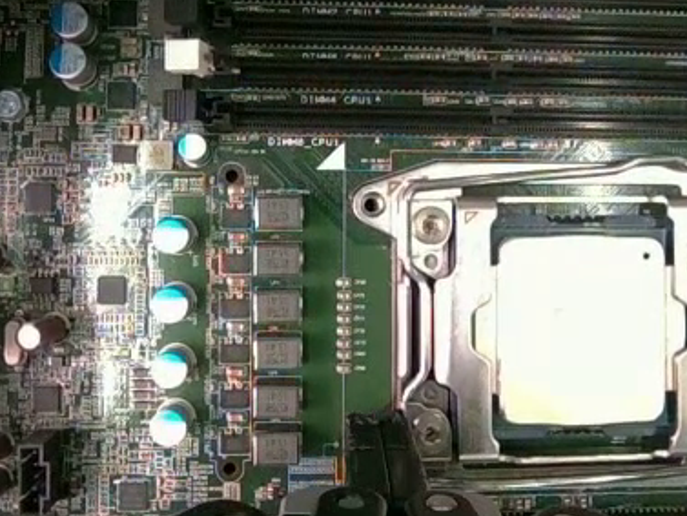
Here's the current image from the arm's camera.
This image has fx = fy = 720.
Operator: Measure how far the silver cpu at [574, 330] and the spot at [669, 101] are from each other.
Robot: 6.0 cm or so.
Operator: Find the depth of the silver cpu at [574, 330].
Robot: Its depth is about 16.5 cm.
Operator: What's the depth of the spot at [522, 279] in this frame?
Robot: The camera is 16.5 cm from the spot at [522, 279].
